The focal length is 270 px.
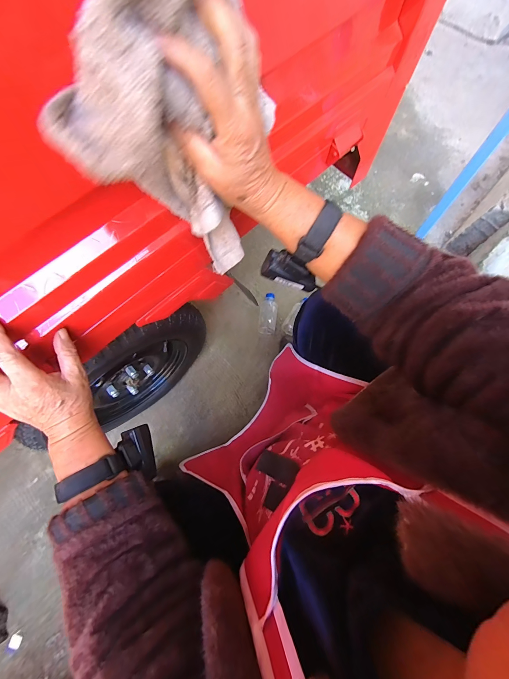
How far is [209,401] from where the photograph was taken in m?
0.926

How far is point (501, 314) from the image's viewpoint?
8.29 inches

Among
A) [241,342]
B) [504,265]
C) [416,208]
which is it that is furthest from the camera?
[416,208]

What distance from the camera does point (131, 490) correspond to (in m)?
0.302

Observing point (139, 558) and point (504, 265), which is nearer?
point (139, 558)

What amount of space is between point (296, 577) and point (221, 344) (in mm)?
810

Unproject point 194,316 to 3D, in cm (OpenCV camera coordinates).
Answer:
(-15.1, -5.8, 68.3)

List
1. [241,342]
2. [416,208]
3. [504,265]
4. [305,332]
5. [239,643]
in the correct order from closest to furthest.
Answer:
[239,643] → [305,332] → [504,265] → [241,342] → [416,208]

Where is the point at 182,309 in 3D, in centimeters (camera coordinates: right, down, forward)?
(-16.4, -6.9, 62.7)

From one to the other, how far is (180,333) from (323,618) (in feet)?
1.896

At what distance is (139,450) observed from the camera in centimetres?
35.1

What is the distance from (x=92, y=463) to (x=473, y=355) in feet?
1.263

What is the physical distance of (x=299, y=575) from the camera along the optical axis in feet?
0.645

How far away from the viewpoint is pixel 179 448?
889 mm

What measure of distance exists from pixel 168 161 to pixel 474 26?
7.675 ft

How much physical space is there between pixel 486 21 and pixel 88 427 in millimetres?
2572

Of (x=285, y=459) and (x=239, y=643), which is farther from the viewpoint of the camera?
(x=285, y=459)

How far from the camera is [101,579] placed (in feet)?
0.847

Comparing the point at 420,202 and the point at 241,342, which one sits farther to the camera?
the point at 420,202

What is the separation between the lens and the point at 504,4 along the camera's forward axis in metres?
1.442

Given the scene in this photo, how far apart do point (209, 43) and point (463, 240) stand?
3.616 feet

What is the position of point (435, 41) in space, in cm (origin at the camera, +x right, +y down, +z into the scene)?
(95.0, -156.2, 143.4)

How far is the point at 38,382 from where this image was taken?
29.1 centimetres
